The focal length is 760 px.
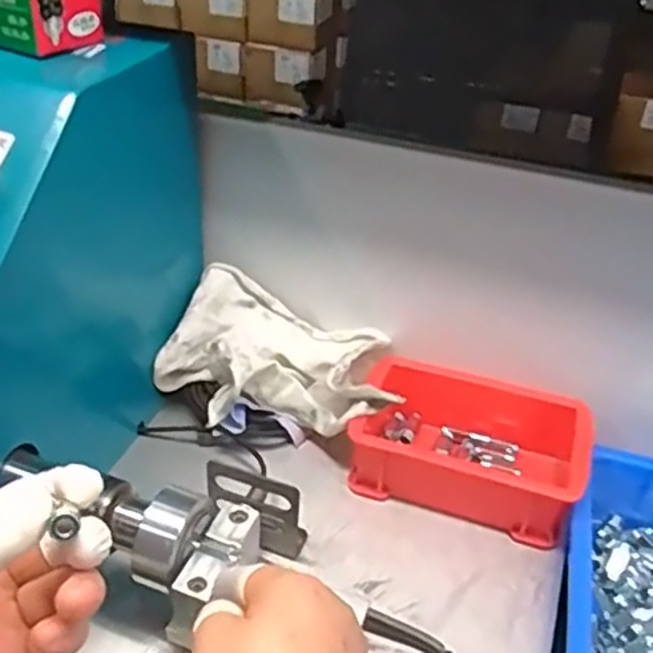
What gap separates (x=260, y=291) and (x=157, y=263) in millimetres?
81

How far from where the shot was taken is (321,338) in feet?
1.93

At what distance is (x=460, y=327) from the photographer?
56.5 cm

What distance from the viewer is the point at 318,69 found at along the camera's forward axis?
2172 millimetres

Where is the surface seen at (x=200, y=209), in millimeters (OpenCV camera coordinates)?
(-93, -86, 562)

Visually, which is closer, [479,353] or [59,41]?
[59,41]

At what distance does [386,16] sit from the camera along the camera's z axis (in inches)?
85.56

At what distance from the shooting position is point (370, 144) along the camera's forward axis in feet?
1.68

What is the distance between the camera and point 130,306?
1.904 ft

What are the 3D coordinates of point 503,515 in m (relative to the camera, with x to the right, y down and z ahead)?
(0.114, 0.123, 0.497)

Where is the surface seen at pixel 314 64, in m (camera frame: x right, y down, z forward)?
(-0.035, -0.722, 2.149)

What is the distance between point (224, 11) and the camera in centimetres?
208.0

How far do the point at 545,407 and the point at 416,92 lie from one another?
1.89 meters

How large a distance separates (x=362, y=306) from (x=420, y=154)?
0.404 ft

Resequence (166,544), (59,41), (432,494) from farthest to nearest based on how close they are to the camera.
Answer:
1. (432,494)
2. (59,41)
3. (166,544)

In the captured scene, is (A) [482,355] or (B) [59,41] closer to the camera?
(B) [59,41]

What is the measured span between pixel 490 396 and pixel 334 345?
121 mm

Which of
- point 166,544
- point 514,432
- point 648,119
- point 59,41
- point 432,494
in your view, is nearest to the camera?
point 166,544

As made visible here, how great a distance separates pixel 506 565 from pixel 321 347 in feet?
0.68

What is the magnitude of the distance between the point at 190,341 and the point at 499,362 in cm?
22.7

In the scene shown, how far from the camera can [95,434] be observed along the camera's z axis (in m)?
0.58

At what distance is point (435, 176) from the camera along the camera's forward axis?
514 millimetres

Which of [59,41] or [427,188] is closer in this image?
[59,41]
